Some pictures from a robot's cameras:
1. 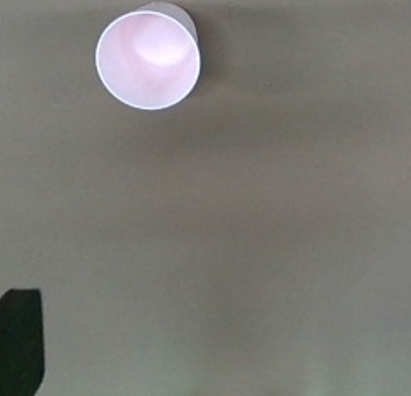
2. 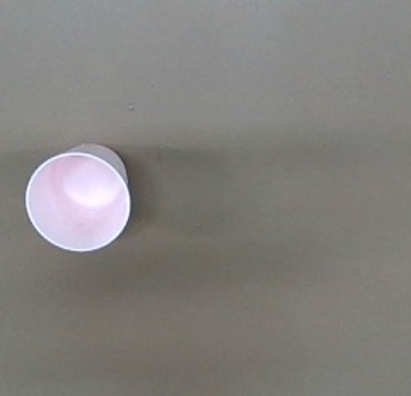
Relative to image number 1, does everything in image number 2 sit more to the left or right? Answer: left
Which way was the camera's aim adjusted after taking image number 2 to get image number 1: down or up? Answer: down
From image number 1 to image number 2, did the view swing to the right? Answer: yes
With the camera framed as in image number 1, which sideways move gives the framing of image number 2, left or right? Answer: right
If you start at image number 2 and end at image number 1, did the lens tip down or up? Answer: down
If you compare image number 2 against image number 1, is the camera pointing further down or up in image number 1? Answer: down
